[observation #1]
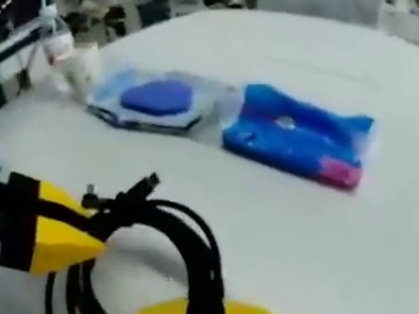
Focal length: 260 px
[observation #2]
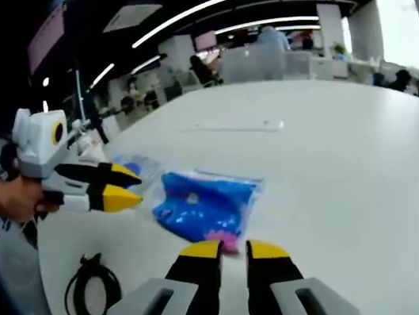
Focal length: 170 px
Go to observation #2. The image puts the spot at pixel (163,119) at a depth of 0.672 m.
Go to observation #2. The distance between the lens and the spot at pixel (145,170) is 0.333 m.
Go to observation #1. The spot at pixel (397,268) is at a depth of 0.135 m.
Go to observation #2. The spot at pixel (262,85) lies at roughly 0.730 m from the camera.
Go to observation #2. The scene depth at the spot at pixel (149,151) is 0.434 m.
